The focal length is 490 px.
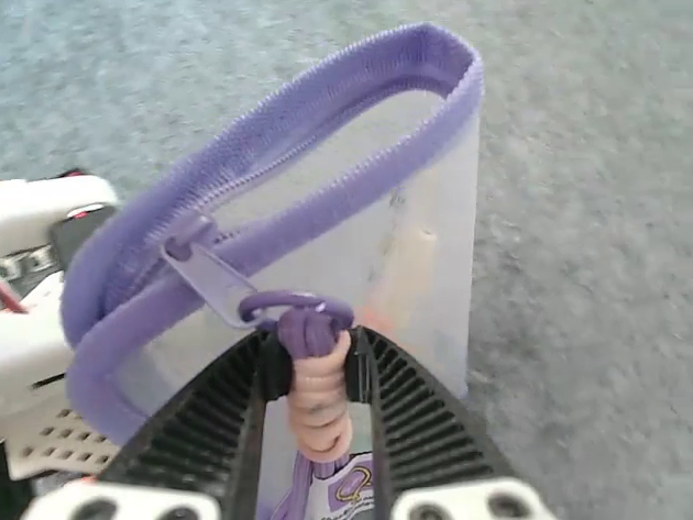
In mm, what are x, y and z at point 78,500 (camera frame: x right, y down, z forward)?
(-37, 34, 70)

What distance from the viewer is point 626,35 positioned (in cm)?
37.7

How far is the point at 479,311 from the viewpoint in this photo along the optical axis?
0.298 meters

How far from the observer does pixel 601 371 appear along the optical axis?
289 millimetres

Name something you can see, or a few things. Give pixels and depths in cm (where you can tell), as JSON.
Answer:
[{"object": "peach bead", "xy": [320, 408], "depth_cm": 12.1}, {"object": "slider", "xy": [189, 245]}]

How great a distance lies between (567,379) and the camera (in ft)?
0.939

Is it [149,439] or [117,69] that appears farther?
[117,69]

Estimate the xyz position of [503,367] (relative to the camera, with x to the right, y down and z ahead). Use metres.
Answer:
(0.091, 0.063, 0.287)

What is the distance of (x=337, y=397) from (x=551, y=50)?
0.349 m

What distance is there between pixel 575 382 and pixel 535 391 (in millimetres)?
25

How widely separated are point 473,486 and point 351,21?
0.364 m

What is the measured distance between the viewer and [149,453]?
3.25 inches

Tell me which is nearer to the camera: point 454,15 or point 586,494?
point 586,494

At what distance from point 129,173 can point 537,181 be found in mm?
270

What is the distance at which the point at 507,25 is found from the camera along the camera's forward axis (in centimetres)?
37.5

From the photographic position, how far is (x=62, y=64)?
35.8 centimetres

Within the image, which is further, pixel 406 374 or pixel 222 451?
pixel 406 374

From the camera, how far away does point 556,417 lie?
279mm
